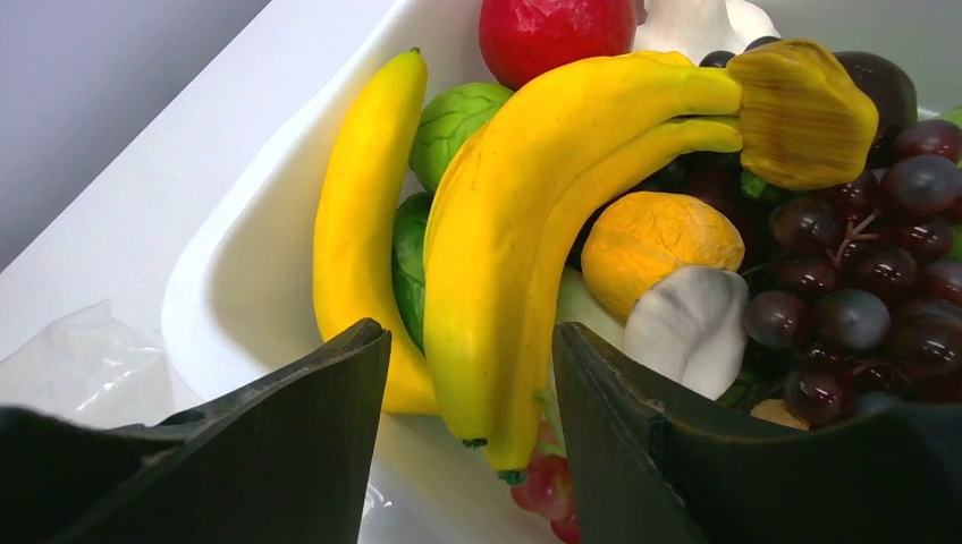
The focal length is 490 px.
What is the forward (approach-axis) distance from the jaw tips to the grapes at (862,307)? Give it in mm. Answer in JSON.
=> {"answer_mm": 6}
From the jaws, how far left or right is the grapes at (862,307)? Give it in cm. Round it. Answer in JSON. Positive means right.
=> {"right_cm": 12}
